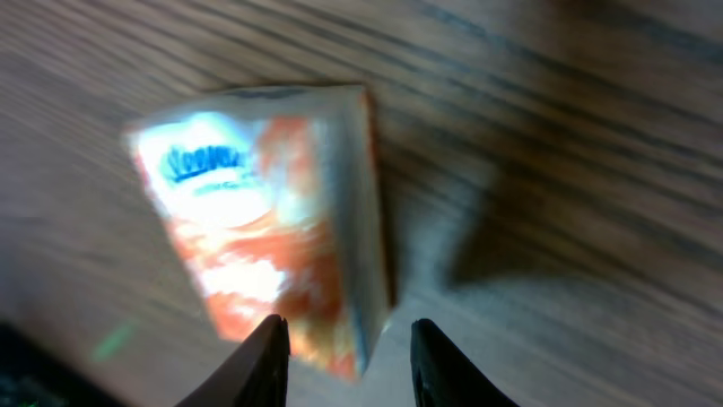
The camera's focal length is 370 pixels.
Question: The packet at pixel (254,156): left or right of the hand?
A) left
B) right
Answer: A) left

